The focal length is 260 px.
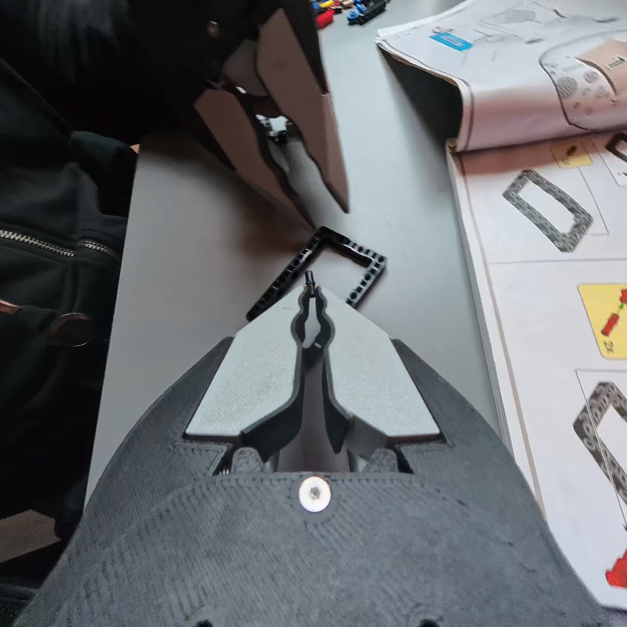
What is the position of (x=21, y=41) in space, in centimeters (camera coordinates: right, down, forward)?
(-25.5, -23.7, 22.9)

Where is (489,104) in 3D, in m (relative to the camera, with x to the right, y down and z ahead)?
(0.111, -0.132, 0.166)

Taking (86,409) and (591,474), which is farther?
(86,409)

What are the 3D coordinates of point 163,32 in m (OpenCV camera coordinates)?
(-0.081, -0.151, 0.141)

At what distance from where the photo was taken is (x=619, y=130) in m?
0.185

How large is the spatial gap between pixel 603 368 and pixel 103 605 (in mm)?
201

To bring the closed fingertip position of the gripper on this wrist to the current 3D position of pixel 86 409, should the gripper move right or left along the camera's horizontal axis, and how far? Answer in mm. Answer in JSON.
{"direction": "left", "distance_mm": 200}

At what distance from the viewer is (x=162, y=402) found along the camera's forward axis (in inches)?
2.82

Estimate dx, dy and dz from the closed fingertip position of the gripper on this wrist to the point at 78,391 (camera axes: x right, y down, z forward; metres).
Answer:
(-0.198, 0.080, 0.070)

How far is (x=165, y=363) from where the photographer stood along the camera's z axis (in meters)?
0.180

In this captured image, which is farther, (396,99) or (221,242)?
(396,99)

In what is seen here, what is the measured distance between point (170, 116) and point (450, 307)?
34.7 centimetres

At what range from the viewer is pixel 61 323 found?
0.205 meters

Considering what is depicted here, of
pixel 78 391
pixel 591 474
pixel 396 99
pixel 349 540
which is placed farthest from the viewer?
pixel 396 99

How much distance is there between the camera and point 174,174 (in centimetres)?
25.9

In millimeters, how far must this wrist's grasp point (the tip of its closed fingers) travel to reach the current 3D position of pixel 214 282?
89

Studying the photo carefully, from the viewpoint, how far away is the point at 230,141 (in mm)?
164

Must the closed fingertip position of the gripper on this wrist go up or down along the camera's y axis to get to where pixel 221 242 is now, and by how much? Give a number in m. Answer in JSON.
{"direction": "up", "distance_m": 0.044}

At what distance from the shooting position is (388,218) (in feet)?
0.641

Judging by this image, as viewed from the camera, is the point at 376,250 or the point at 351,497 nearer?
the point at 351,497

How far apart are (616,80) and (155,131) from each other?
0.388 m

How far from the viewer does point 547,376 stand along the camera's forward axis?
0.445 ft

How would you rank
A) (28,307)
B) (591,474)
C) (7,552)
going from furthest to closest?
(7,552)
(28,307)
(591,474)

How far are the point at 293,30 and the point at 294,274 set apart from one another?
0.127 meters

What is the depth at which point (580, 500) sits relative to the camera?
11.5 cm

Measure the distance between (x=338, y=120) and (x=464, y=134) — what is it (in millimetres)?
122

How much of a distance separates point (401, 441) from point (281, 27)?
0.192 metres
